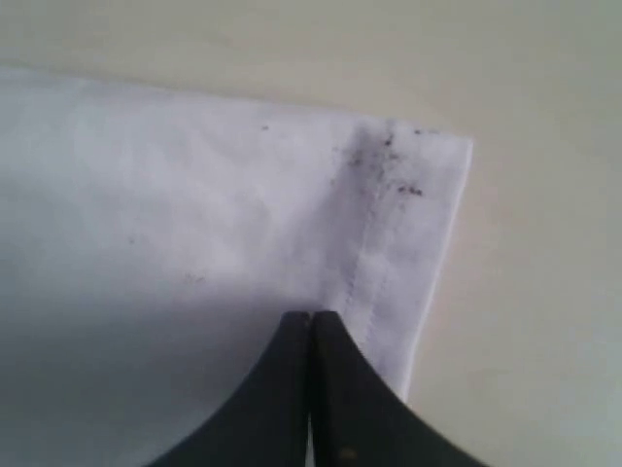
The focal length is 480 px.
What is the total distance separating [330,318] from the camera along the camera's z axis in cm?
11.2

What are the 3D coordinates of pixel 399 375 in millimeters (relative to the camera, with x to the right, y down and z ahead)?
(24, 43, 127)

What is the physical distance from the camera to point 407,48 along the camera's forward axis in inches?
5.65

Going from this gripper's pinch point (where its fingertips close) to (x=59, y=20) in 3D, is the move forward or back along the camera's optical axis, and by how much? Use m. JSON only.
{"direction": "forward", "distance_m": 0.027}

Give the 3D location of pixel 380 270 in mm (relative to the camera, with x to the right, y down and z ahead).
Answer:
(19, 15, 129)

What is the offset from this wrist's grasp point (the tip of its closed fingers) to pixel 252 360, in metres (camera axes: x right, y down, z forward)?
(-0.015, 0.007, 0.007)

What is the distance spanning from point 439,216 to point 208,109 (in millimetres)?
70

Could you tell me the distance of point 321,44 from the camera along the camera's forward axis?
0.14m

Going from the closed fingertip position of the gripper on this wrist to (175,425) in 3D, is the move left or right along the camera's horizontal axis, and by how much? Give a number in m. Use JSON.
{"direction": "left", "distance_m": 0.035}

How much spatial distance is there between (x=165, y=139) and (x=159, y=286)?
0.130 ft

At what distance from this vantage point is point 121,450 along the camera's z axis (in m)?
0.13

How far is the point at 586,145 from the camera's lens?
137 mm

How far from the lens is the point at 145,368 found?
0.13 m

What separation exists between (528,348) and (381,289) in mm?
42

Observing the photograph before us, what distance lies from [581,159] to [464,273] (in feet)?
0.15

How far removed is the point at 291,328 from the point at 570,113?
101mm

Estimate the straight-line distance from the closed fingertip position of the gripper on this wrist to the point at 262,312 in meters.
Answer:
0.02

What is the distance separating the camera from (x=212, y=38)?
0.15 m

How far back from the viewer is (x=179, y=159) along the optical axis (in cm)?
13.0

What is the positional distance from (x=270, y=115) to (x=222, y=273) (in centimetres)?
4.5

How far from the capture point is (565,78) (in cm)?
14.0

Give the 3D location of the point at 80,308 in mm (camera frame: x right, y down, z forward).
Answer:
(-61, 25, 128)
